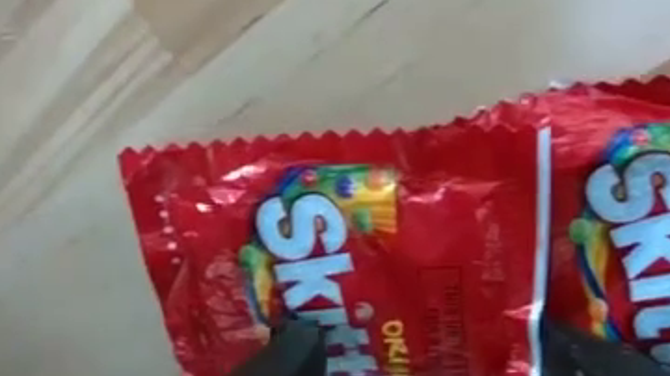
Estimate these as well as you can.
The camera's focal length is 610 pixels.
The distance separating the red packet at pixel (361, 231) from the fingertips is 1.1 in.
